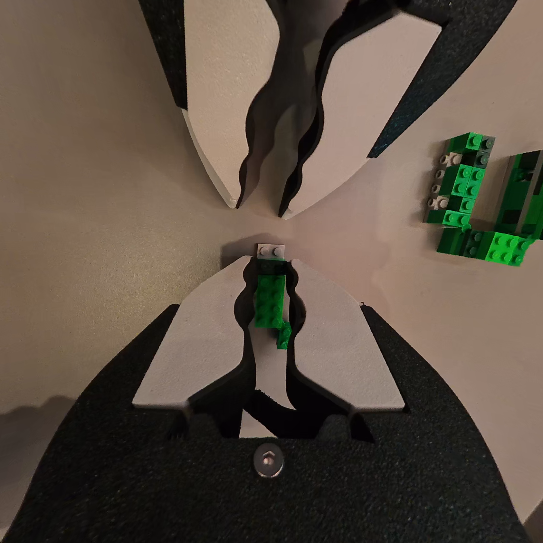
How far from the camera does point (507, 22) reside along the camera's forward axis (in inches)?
5.69

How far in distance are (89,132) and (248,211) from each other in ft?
0.286

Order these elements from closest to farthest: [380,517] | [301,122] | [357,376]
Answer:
[380,517], [357,376], [301,122]

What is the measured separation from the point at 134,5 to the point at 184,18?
0.275 ft

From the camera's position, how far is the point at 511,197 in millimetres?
159

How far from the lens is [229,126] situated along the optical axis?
0.097 metres

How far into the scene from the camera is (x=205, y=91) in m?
0.088

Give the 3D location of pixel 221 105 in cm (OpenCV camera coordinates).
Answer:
(-1.7, -5.6, 9.1)

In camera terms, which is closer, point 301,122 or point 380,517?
point 380,517

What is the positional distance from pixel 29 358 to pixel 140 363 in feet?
0.452

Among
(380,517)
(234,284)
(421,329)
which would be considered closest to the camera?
(380,517)

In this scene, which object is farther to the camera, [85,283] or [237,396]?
[85,283]

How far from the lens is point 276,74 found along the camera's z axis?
137mm

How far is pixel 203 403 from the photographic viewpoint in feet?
0.205

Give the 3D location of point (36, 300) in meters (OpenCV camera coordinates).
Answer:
(-0.132, 0.017, 0.146)

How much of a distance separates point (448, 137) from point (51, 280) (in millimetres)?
241

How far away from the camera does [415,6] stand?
68mm

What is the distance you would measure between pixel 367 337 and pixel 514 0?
0.305 ft

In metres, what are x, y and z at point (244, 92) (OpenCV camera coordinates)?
(-0.009, -0.058, 0.088)

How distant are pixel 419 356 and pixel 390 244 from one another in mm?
105

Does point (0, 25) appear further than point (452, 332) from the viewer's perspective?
No

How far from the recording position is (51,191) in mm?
136

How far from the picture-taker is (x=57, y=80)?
4.98 inches
